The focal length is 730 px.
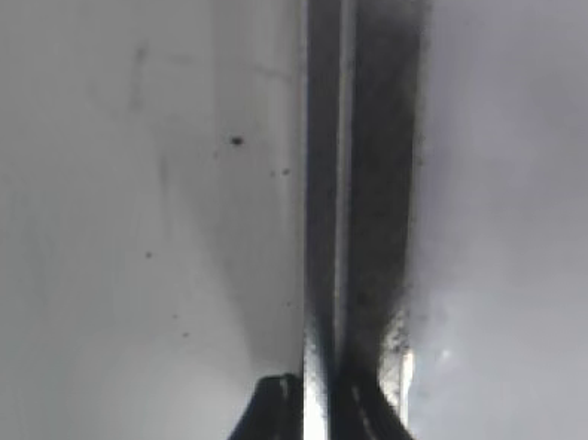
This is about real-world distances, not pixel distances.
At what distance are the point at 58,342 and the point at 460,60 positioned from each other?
0.08 meters

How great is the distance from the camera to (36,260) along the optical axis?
0.390 ft

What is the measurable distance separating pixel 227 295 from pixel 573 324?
57 millimetres

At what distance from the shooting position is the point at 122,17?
0.345 ft

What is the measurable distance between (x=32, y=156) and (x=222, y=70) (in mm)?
32

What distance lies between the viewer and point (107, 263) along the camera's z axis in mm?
119

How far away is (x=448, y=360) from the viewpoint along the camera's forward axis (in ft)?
0.40

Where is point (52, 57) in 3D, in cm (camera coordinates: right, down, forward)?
(-3.5, -2.4, 10.7)

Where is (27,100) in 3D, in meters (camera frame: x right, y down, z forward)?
(-0.040, -0.018, 0.110)

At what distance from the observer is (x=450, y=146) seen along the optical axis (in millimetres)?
110

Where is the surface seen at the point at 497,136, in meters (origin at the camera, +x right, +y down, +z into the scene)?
(0.030, -0.012, 0.109)

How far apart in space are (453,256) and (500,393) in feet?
0.09

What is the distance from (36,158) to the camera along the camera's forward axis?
4.44 inches

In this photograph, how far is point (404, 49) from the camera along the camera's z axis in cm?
10.5

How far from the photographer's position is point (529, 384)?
0.12 meters

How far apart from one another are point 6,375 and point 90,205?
0.04 meters

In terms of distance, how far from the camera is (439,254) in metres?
0.12

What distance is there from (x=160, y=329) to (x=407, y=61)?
59mm
